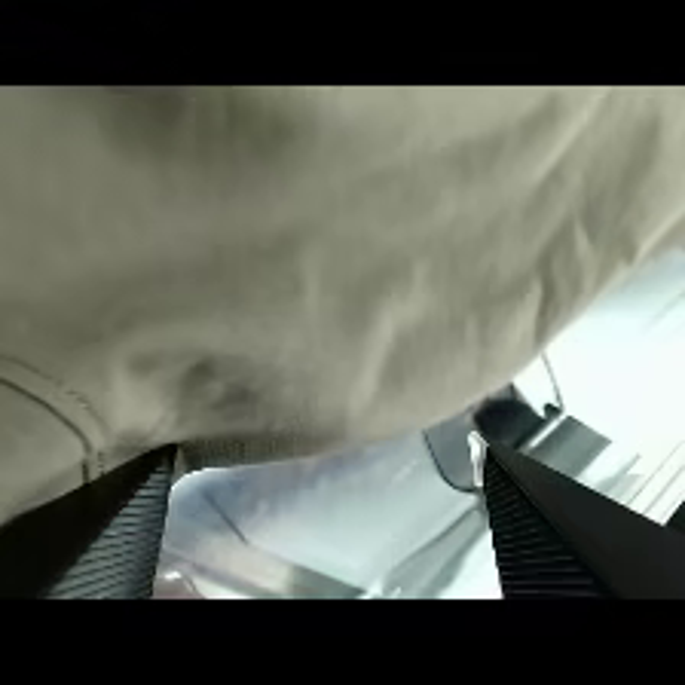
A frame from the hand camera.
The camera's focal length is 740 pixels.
sensor-to-surface at (668, 487) distance - 49.1 cm
the surface at (668, 484) camera distance - 48.5 cm
est. distance the surface at (668, 484) to the surface at (668, 487) - 0.8 cm
